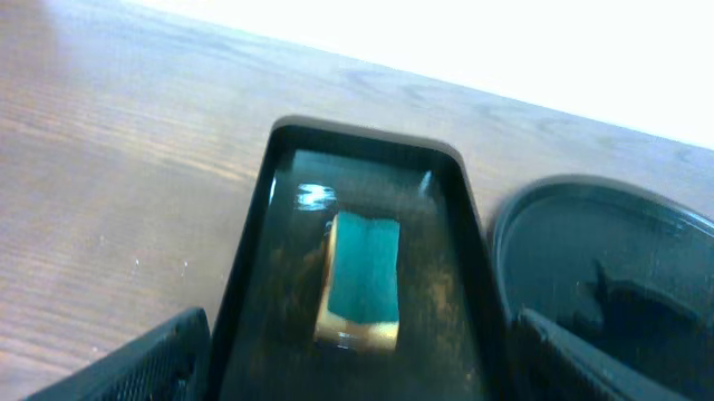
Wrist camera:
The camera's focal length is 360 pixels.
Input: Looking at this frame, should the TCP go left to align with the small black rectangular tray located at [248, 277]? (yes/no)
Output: yes
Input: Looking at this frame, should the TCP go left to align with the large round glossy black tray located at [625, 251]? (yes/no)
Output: no
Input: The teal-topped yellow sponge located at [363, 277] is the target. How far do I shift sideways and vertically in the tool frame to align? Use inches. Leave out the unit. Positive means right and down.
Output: [0.1, 3.4]
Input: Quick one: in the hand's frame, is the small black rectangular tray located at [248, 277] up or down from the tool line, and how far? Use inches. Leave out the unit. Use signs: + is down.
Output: 3.7
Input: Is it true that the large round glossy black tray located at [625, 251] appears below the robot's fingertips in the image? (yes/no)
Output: no
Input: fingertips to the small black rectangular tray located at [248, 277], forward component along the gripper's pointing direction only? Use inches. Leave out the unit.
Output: 5.6
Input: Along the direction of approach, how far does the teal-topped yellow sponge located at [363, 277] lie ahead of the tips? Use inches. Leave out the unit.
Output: 5.2
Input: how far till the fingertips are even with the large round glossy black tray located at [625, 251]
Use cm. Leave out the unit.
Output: 23.9
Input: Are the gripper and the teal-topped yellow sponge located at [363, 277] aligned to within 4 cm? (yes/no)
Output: no
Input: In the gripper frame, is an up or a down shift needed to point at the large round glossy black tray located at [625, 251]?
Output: down
